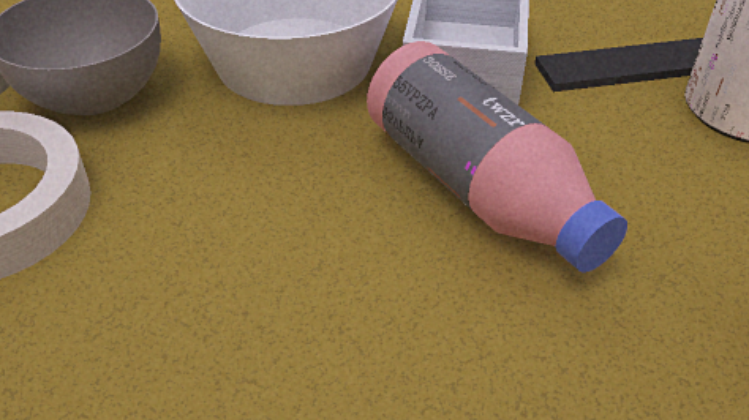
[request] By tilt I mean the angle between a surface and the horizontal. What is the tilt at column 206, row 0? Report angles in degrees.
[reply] 71
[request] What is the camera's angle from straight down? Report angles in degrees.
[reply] 47
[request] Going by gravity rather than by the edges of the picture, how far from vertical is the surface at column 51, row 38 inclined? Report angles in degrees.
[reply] 27
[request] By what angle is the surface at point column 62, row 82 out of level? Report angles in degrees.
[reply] 85
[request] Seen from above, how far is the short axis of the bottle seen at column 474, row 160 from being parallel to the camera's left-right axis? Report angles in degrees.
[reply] 34
